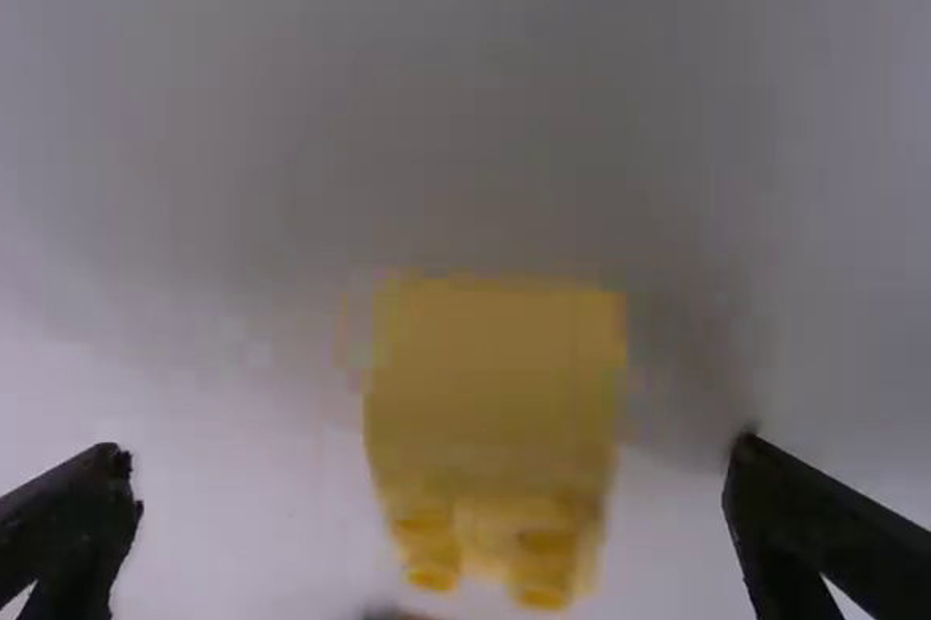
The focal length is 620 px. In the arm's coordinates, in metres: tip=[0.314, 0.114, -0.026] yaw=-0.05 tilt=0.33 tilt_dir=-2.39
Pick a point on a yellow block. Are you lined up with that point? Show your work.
Yellow block: at (497, 400)
Going straight down, the gripper lands at: (429, 476)
Gap right in the picture ≈ 0.009 m
Gap up in the picture ≈ 0.021 m
Picture right, in the arm's axes = (cos(yaw), sin(yaw)) = (cos(-0.05), sin(-0.05)) = (0.999, -0.050)
Picture up, in the arm's axes = (-sin(yaw), cos(yaw)) = (0.050, 0.999)
Move = gap right × picture right + gap up × picture up = 0.009 × (0.999, -0.050) + 0.021 × (0.050, 0.999) = (0.010, 0.021) m
Goal = tip + move = (0.314, 0.114) + (0.010, 0.021) = (0.324, 0.135) m
Distance to move = √(0.010² + 0.021²) = 0.023 m
Lined up (within 0.02 m)? 0.023 ≥ 0.02, so no
